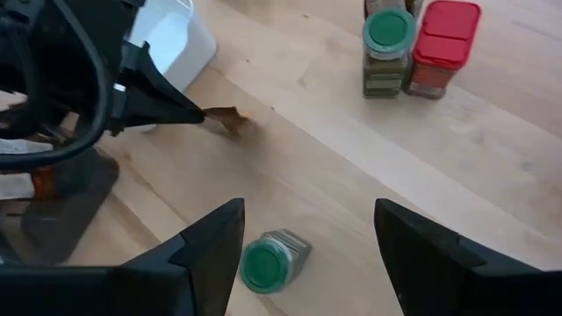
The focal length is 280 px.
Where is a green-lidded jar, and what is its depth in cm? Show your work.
Pixel: (274, 254)
Edge pixels: (254, 241), (293, 279)
Apparent size = √((293 − 254)² + (279 − 241)²) = 54 px
True size ≈ 4.6 cm
Distance from the camera = focal length × true size ÷ apparent size = 280 × 4.6 ÷ 54 = 23.9 cm
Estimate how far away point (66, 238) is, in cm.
41.5
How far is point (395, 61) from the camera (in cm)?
26.1
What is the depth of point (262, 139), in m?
0.374
